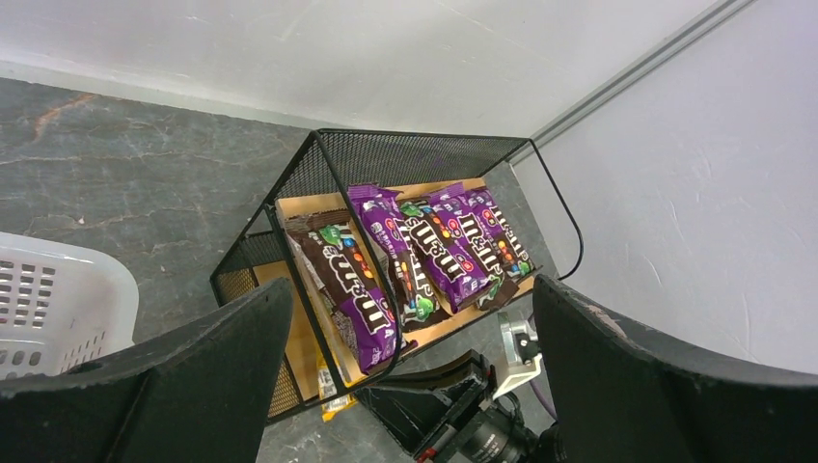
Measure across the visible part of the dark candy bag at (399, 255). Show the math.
True span ≈ 12.6 cm
Edges: (370, 185), (428, 325)
Span in the image = √((428 − 370)² + (325 − 185)²) = 152 px
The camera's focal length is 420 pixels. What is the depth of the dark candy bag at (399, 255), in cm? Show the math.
Depth = focal length × true span ÷ span in the image = 420 × 12.6 ÷ 152 = 34.8 cm
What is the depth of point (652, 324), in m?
0.790
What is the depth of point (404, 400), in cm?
38.0
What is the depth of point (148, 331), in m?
0.374
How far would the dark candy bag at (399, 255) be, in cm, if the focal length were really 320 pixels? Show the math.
Depth = focal length × true span ÷ span in the image = 320 × 12.6 ÷ 152 = 26.5 cm
